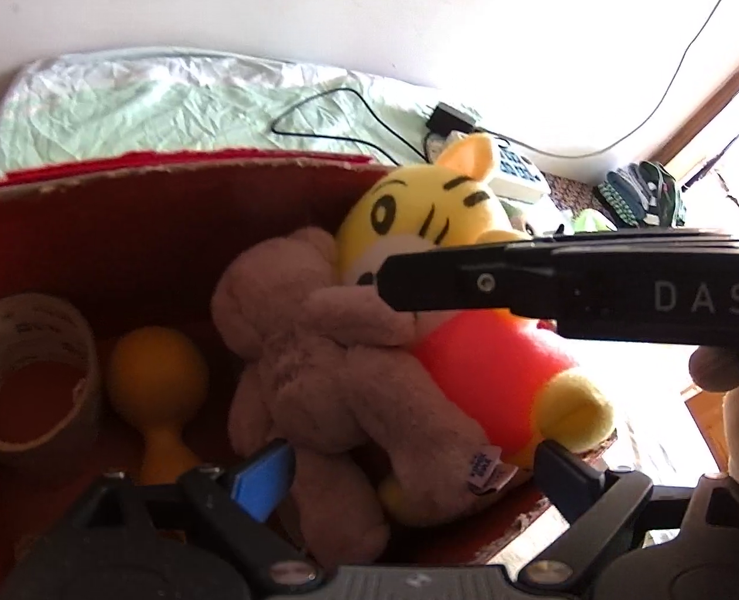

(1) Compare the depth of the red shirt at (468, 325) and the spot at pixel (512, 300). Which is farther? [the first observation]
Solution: Between the red shirt at (468, 325) and the spot at pixel (512, 300), the object deeper in the scene is the red shirt at (468, 325).
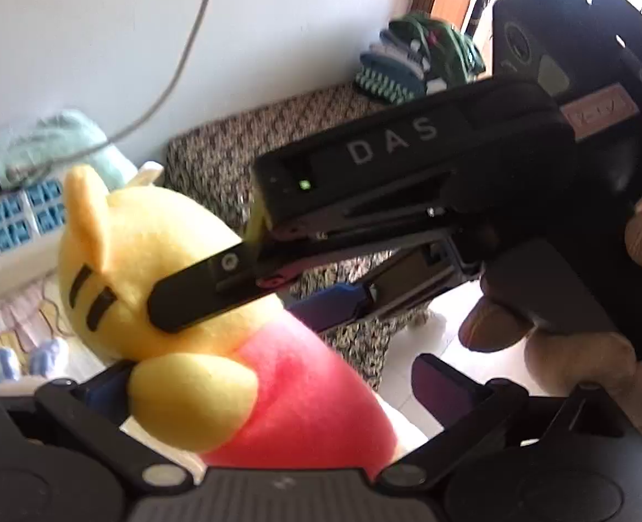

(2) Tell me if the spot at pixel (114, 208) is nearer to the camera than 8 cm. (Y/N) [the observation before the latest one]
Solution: N
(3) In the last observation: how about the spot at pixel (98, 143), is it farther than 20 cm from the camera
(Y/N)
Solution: Y
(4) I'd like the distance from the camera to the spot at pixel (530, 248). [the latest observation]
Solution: The depth of the spot at pixel (530, 248) is 11.1 cm.
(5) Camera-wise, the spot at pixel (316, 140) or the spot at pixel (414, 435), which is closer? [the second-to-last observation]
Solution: Weighing the spot at pixel (316, 140) against the spot at pixel (414, 435) for camera distance, the nearer is the spot at pixel (414, 435).
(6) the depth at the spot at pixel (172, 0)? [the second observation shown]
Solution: Seen from the camera, the spot at pixel (172, 0) lies at a depth of 47.6 cm.
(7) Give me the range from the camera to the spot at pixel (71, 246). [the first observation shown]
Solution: By my estimate, the spot at pixel (71, 246) is 16.0 cm from the camera.
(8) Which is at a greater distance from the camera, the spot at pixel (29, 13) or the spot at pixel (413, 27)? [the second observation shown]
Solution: Of the spot at pixel (29, 13) and the spot at pixel (413, 27), the one sitting further away is the spot at pixel (413, 27).
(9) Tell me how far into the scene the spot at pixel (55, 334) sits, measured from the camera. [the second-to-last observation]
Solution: The z-distance from the camera to the spot at pixel (55, 334) is 18.1 cm.
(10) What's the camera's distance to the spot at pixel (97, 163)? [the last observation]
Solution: The estimated depth of the spot at pixel (97, 163) from the camera is 37.6 cm.
